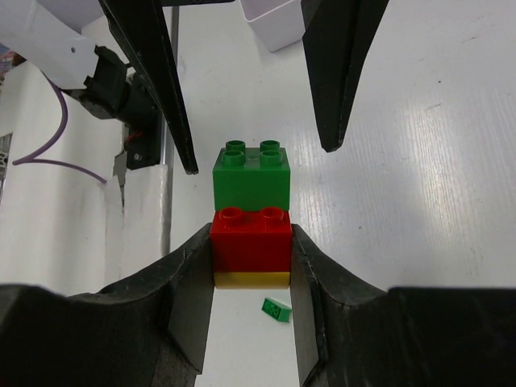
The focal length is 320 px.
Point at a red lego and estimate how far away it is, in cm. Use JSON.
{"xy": [251, 242], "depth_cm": 12.1}
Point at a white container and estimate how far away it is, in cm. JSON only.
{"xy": [275, 20], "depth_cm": 41.9}
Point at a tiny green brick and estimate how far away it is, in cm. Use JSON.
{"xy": [280, 312], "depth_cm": 36.3}
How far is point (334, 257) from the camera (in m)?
0.367
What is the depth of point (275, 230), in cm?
12.1
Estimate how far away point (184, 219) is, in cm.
47.8
